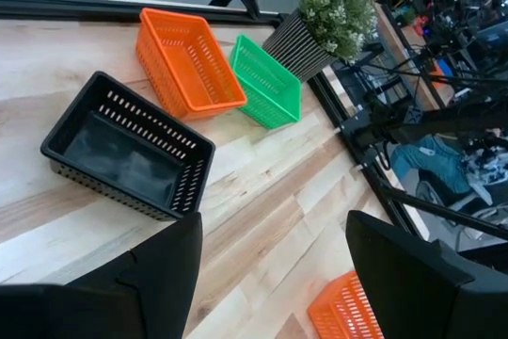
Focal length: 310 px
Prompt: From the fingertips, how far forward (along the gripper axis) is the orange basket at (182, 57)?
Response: Around 424 mm forward.

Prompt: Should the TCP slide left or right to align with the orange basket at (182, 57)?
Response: It's left for the orange basket at (182, 57).

